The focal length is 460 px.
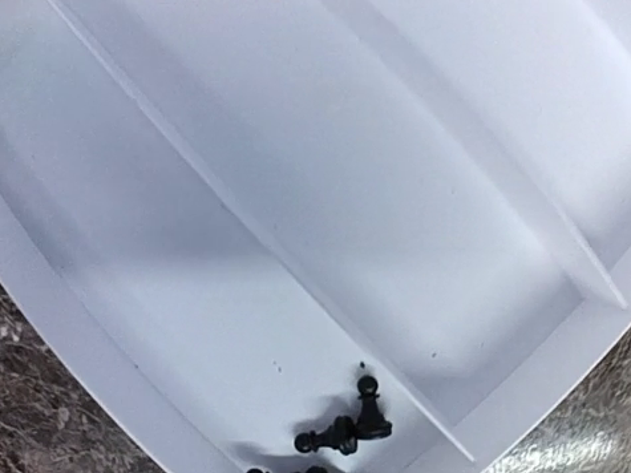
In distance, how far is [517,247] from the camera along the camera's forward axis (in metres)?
0.169

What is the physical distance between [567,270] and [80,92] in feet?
0.715

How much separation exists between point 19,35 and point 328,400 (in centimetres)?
21.2

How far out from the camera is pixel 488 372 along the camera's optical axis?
170 mm

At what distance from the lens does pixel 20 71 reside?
17.1 centimetres

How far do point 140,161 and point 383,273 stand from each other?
0.343 ft

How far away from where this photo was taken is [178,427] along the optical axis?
164 mm

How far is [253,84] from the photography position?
0.170 meters

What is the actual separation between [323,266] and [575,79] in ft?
0.444

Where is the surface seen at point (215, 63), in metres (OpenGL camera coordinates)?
(-0.040, 0.069, -0.170)

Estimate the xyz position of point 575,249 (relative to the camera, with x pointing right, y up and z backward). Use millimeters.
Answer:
(106, -4, -166)

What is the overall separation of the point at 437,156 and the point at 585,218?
0.070 metres

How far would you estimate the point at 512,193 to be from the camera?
0.555 ft

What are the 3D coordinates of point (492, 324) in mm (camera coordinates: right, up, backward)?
(70, -35, -170)

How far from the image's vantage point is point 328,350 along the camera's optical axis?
0.560 feet

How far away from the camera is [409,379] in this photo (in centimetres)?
17.1

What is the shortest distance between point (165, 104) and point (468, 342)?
0.153m

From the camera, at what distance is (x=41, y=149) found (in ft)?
0.563
